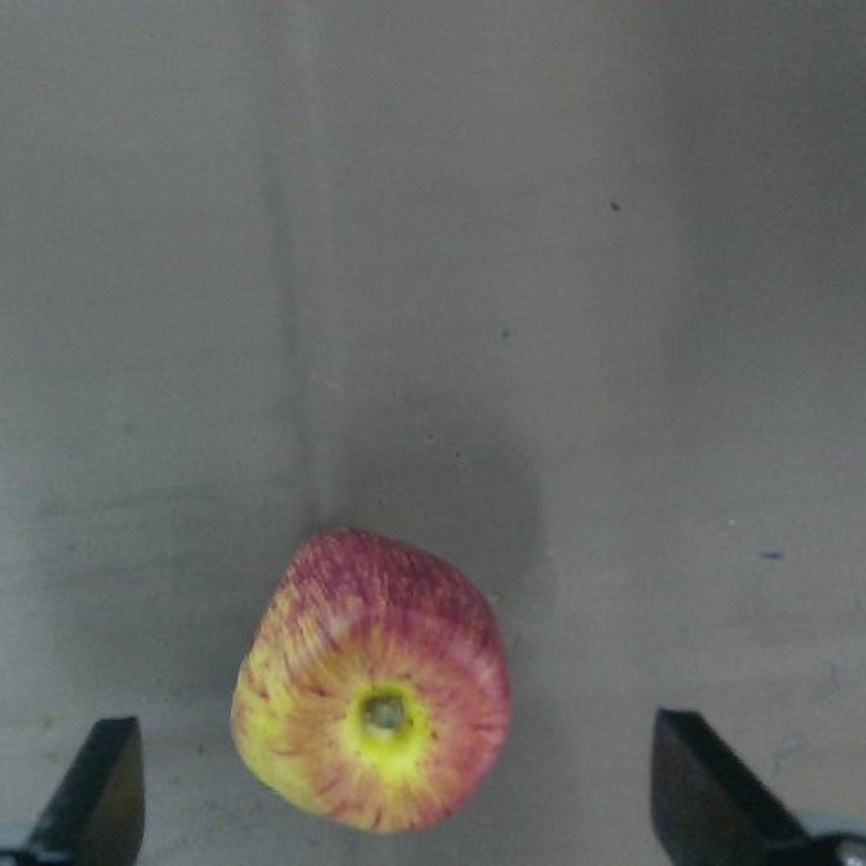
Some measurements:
Query: Tell me if the apple is wider than 10cm.
Result: no
Query: I want to know how far the apple is from the camera. Use centimeters.
Result: 18.7cm
